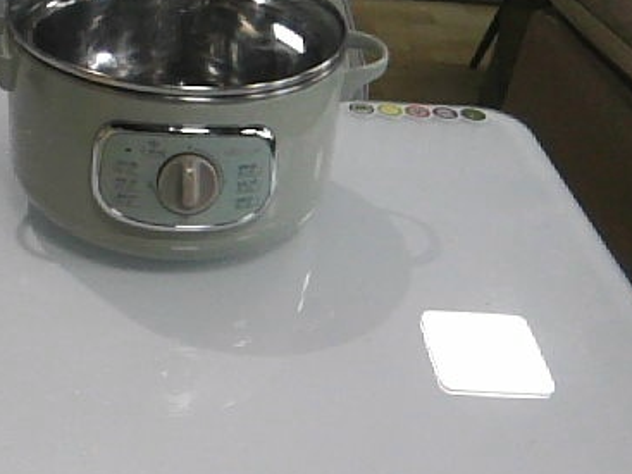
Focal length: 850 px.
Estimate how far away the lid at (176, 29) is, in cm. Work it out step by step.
True size ≈ 23.2 cm
Edges: (7, 19), (344, 39)
Size in the image = √((344 - 7)² + (39 - 19)²) = 338 px
Depth = focal length × true size / size in the image = 850 × 23.2 / 338 = 58.3 cm
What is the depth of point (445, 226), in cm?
69.4
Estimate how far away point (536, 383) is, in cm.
56.1
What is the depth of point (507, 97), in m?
1.694
